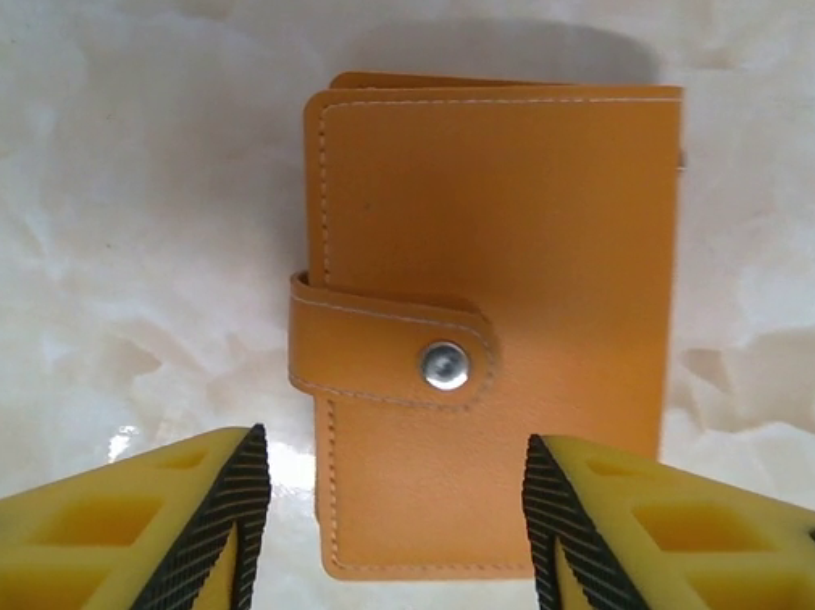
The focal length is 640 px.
**Does the orange-tan leather wallet fit in 5 cm of space side to side? (Y/N)**
N

**What depth would a depth sensor at the camera report for the shiny metal snap at (444, 362)? Use centimeters.**
I'd estimate 12.1 cm.

